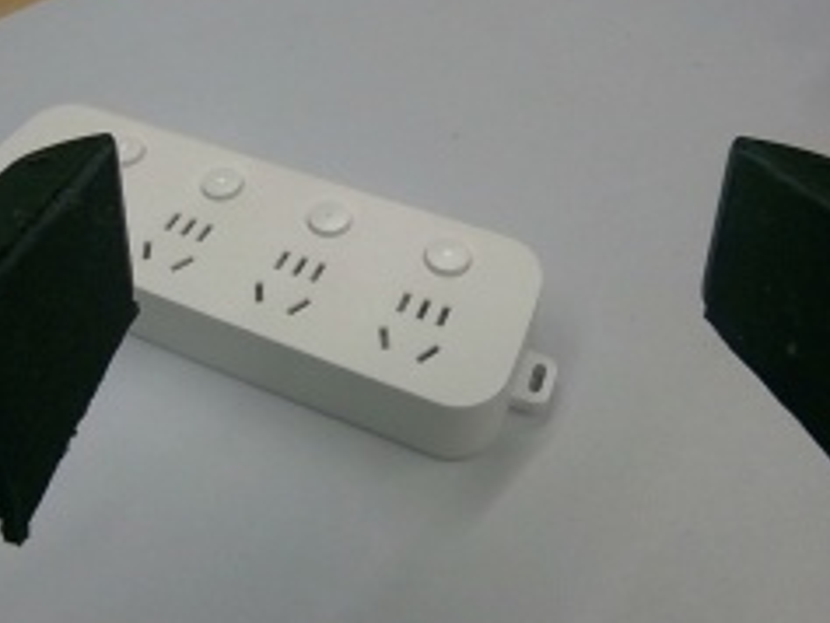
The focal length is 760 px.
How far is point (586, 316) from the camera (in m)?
0.268
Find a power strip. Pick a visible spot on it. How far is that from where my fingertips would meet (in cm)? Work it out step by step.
Where the fingertips would meet: at (432, 227), depth ≈ 11.2 cm
Power strip: at (330, 292), depth ≈ 23.8 cm
Forward = object depth - fingertip depth = 23.8 - 11.2 = 12.6 cm
Right of the fingertips ≈ -2.0 cm
Down from the fingertips ≈ 2.2 cm
Distance = √(forward² + right² + down²) = √(12.6² + (-2.0)² + 2.2²) = 12.9 cm
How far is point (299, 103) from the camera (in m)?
0.353
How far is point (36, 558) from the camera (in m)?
0.215
